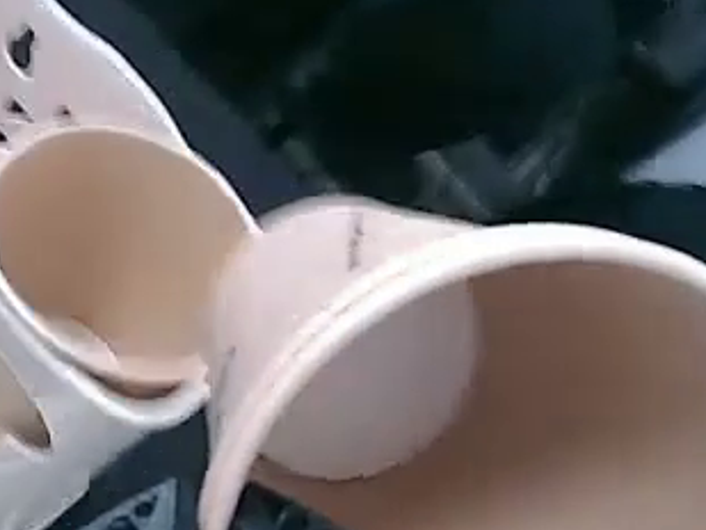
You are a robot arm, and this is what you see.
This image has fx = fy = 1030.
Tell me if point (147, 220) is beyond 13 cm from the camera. Yes
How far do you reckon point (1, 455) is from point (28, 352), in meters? 0.055
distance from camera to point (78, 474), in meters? 0.291
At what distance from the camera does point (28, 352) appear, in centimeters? 24.9
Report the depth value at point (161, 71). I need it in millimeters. 483
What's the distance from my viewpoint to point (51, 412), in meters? 0.260
